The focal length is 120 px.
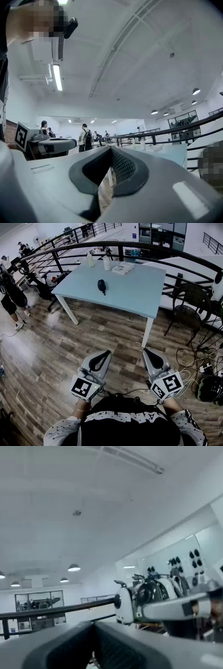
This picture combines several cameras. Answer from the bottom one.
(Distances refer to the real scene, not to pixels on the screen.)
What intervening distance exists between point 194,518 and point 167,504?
2.616ft

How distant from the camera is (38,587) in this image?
18.879 feet

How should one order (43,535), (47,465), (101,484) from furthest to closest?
(43,535) > (101,484) > (47,465)

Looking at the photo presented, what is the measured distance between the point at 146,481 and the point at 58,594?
258.74 inches

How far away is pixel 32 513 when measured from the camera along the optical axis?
9.792ft

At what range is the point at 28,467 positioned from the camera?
178.2 centimetres

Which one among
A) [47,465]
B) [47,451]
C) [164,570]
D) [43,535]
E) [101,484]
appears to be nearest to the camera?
[47,451]

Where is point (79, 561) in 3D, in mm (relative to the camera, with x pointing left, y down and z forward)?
(1806, 251, 6764)

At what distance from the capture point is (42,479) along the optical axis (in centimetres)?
216.6

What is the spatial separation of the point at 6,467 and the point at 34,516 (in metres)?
1.670

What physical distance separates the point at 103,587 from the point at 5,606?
5557 millimetres

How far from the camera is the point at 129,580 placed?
17.250 feet

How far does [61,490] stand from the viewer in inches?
102.83

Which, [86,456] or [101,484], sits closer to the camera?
[86,456]

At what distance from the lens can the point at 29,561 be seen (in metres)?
5.485

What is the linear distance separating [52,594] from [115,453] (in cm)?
672.0

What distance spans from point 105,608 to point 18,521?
3.761 m

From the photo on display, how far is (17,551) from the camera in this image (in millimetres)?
4458

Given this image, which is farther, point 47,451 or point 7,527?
point 7,527

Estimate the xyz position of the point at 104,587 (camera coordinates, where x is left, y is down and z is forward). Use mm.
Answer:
(306, 1445, 5710)

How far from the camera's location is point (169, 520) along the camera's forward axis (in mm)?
2794

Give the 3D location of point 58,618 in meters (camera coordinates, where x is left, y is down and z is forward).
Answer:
(3.584, 4.311, 7.548)

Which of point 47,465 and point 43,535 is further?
point 43,535
